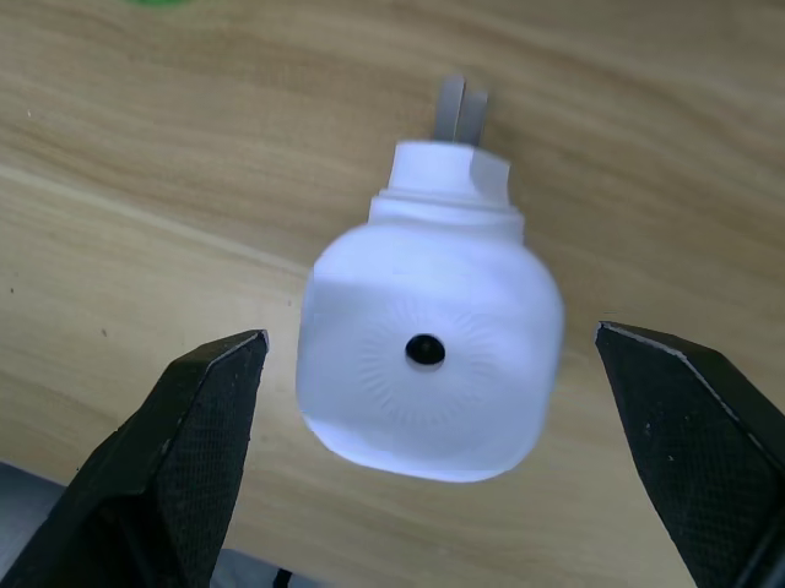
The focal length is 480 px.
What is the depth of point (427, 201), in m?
0.096
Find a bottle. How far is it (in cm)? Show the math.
Pixel: (432, 327)
Edges: (319, 257), (560, 298)
Size in pixels = √((560 − 319)² + (298 − 257)²) = 244 px
True size ≈ 4.8 cm
Depth = focal length × true size ÷ size in pixels = 480 × 4.8 ÷ 244 = 9.4 cm
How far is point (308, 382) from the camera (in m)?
0.097
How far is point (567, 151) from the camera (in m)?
0.129
